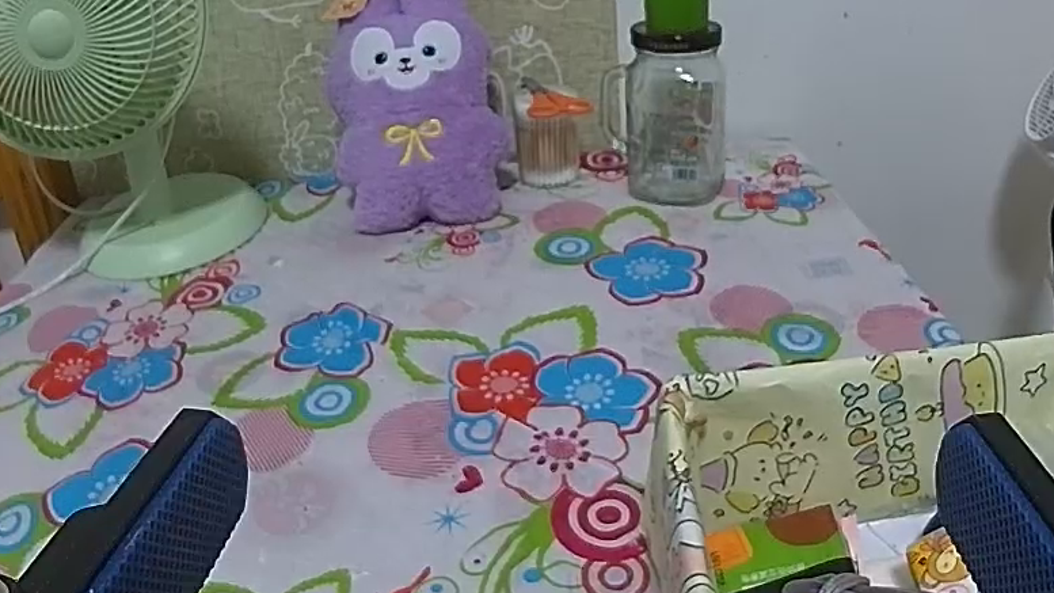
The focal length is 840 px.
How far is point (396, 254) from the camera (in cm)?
61.9
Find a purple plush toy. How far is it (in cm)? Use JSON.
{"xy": [426, 141], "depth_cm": 63.6}
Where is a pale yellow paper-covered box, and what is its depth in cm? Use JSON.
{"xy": [848, 436], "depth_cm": 31.1}
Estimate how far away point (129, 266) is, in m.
0.592
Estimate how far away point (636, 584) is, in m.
0.328
